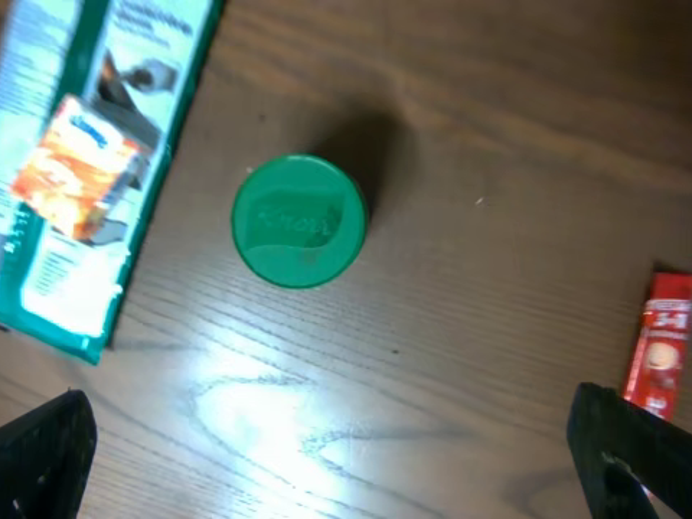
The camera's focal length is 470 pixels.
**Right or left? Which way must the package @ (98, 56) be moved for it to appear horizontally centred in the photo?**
Right

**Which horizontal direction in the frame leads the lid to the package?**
Left

